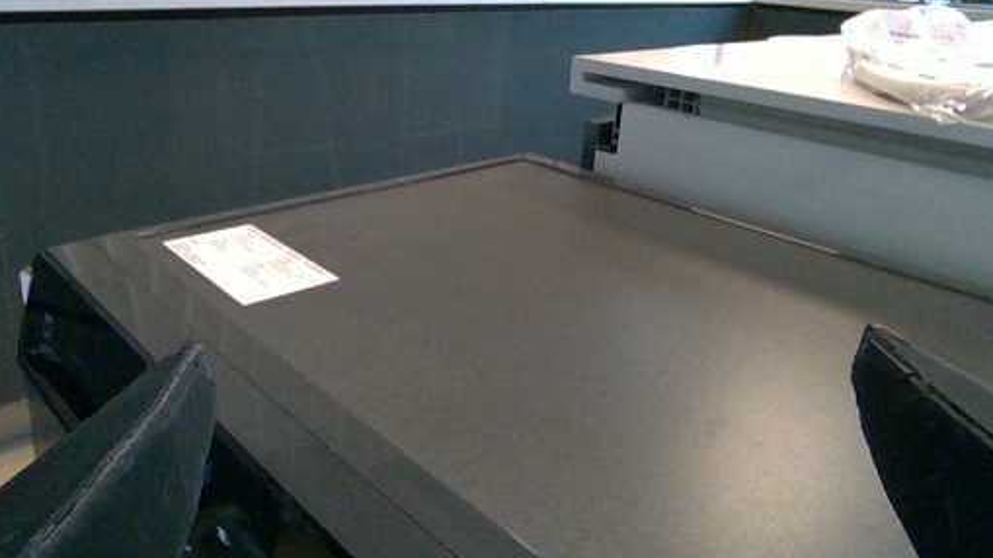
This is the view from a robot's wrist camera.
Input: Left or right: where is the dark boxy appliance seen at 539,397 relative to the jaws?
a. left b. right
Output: b
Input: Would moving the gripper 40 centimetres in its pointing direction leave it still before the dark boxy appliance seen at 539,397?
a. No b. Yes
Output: a
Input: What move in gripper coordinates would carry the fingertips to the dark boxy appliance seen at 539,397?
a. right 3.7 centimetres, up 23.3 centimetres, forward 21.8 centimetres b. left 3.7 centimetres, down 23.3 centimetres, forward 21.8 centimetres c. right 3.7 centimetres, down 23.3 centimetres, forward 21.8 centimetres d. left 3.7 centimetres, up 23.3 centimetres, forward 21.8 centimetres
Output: c
